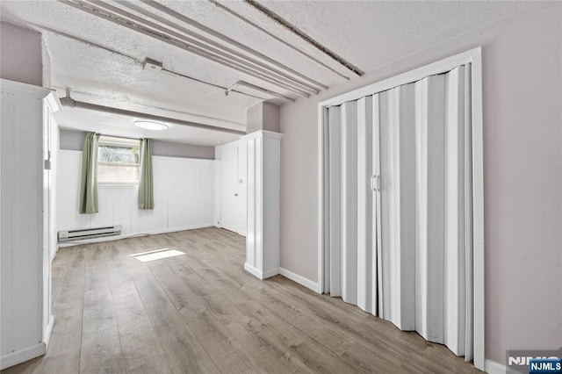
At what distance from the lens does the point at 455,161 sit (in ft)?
5.39

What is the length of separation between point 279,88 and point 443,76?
1.54 meters

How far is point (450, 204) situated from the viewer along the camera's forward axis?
5.51 ft

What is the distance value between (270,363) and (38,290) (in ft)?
5.80

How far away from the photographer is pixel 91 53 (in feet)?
6.13

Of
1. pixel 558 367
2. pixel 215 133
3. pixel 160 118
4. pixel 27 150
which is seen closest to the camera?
pixel 558 367

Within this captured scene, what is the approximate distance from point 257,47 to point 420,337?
8.89 ft

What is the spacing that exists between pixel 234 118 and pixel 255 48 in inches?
82.7

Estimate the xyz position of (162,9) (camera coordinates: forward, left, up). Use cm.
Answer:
(136, 73, 109)

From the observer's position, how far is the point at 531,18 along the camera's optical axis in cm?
137

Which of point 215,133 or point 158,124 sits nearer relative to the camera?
point 158,124

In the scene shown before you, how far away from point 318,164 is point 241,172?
3.24 m

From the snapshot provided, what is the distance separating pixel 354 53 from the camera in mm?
1862

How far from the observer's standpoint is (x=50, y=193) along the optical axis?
6.58 ft

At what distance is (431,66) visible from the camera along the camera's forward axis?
5.68ft

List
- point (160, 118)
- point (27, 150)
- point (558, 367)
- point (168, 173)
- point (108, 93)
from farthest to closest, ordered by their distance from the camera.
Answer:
point (168, 173)
point (160, 118)
point (108, 93)
point (27, 150)
point (558, 367)

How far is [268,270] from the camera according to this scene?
302 cm

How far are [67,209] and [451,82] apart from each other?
21.0 feet

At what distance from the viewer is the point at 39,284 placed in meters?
1.61

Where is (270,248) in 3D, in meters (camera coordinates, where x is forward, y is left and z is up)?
(3.06, 0.14, -0.86)

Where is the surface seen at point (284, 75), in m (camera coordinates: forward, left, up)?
(2.22, -0.03, 1.12)

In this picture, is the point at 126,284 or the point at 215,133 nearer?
the point at 126,284
